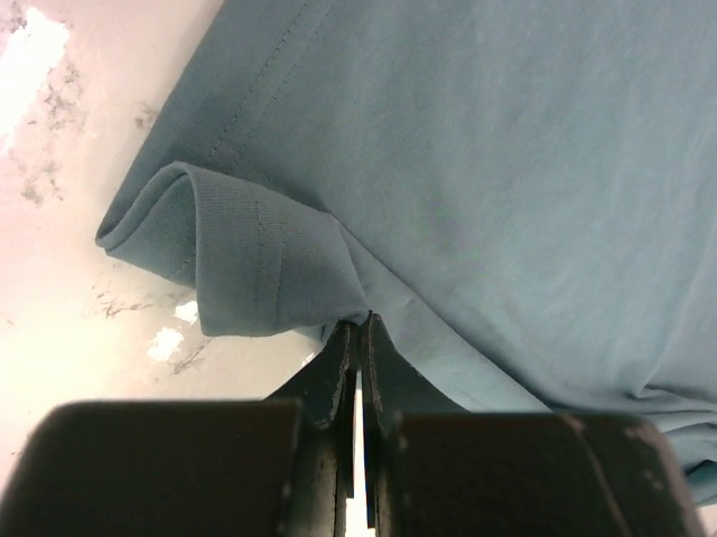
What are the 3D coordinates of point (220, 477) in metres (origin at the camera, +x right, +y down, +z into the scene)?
(-0.010, 0.015, 0.031)

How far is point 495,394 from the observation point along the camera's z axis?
0.224 meters

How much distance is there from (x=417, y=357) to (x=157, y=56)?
145 mm

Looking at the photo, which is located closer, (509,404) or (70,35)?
(70,35)

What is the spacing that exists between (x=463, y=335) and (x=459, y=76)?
10.8 centimetres

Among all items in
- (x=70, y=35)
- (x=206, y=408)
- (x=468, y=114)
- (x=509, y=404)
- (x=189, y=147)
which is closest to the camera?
(x=206, y=408)

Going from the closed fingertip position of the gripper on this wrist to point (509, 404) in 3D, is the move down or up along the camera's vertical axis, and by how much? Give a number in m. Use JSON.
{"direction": "down", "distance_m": 0.053}

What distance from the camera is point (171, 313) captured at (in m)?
0.142

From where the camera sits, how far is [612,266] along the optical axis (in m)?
0.216

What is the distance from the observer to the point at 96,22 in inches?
4.03

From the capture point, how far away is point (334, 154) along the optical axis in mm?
140

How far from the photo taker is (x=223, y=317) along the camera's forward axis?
13.8cm

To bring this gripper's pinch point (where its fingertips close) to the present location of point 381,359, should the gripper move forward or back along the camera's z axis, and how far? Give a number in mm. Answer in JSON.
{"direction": "back", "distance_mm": 49}

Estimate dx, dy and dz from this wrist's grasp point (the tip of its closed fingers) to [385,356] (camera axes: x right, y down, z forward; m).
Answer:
(0.007, 0.002, -0.046)

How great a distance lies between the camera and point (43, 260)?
120 millimetres

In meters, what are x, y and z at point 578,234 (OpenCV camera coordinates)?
(0.096, -0.016, 0.197)

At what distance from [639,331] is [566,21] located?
0.589ft

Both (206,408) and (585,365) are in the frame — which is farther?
(585,365)

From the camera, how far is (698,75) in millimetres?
181

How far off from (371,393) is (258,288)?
0.067 metres

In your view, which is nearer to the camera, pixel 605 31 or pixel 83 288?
pixel 83 288

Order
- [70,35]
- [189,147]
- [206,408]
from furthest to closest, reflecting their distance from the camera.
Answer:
1. [189,147]
2. [70,35]
3. [206,408]

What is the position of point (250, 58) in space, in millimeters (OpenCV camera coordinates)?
(-31, -58, 119)

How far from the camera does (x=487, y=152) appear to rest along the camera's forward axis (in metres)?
0.161

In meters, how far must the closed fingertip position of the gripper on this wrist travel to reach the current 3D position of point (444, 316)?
0.053

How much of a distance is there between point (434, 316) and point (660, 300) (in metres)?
0.148

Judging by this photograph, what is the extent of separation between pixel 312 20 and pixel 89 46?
5.6 cm
